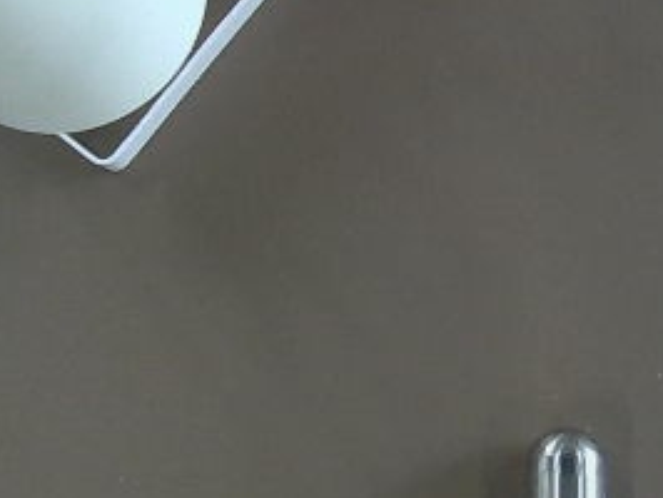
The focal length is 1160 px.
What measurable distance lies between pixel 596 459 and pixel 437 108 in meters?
0.123

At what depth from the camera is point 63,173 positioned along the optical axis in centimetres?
38.7

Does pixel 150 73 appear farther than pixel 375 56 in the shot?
No

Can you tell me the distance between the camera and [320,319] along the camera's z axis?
376 mm

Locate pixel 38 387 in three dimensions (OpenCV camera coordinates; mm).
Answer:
(-92, 44, 382)

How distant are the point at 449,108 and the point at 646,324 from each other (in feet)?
0.313

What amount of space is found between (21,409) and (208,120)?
109mm

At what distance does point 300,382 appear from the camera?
1.231 ft

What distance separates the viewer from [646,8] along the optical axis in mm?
374

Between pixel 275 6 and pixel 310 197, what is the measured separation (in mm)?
65

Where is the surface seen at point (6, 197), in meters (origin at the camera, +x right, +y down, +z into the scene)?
(-0.104, -0.017, 0.388)

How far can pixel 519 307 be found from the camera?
37.0cm

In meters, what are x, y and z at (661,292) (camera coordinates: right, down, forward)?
(0.106, 0.014, 0.366)

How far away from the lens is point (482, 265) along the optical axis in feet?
1.222

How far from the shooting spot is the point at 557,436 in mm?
355

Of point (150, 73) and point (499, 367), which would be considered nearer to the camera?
point (150, 73)

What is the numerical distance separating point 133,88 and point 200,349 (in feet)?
0.376

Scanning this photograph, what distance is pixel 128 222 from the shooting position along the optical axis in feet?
1.261

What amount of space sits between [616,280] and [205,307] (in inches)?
5.23

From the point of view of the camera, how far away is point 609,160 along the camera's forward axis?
0.371 m
